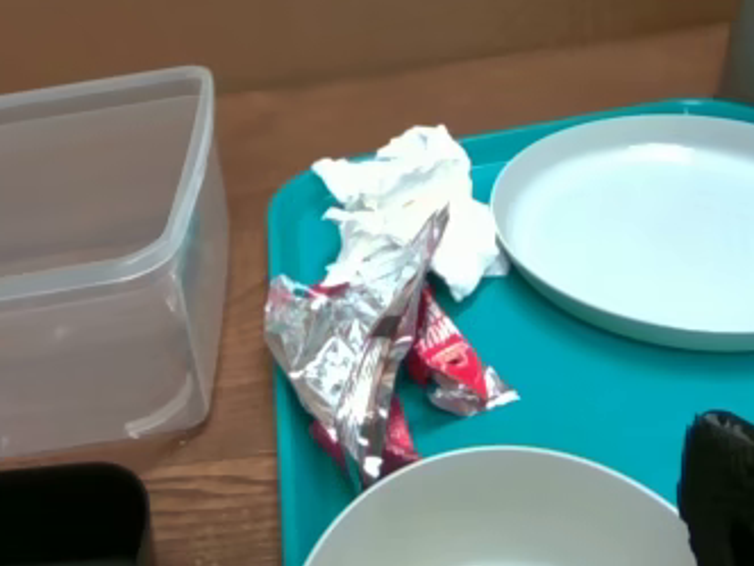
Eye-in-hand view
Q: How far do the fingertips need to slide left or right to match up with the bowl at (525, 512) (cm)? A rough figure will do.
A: 6 cm to the right
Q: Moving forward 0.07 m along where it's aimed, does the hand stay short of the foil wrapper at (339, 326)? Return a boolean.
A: True
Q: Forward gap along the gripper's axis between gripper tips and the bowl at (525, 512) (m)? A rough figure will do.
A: 0.09 m
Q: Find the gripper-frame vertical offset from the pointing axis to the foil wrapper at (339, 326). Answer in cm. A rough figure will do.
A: 11 cm down
